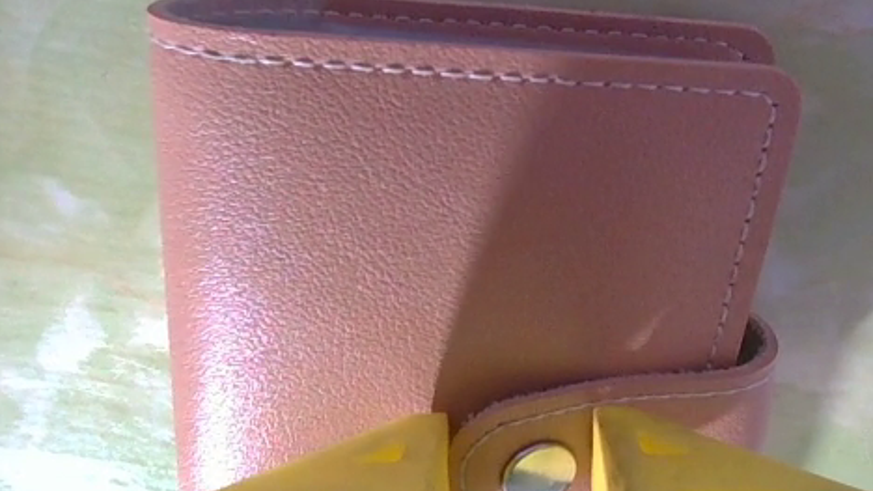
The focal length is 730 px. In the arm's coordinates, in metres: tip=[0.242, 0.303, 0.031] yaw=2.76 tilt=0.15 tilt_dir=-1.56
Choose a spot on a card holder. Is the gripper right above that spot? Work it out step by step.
Card holder: at (489, 215)
Going straight down, the gripper lands at: (522, 446)
Offset right in the image ≈ -0.002 m
Offset up in the image ≈ 0.032 m
Image right, in the arm's axes = (cos(yaw), sin(yaw)) = (cos(2.76), sin(2.76)) = (-0.928, 0.372)
Image up, in the arm's axes = (-sin(yaw), cos(yaw)) = (-0.372, -0.928)
Move = offset right * image right + offset up * image up = -0.002 * (-0.928, 0.372) + 0.032 * (-0.372, -0.928) = (-0.010, -0.030) m
Target = tip + move = (0.242, 0.303) + (-0.010, -0.030) = (0.232, 0.273) m
Length of the move = sqrt((-0.010)^2 + (-0.030)^2) = 0.032 m
Lined up (within 0.02 m)? 0.032 >= 0.02, so no
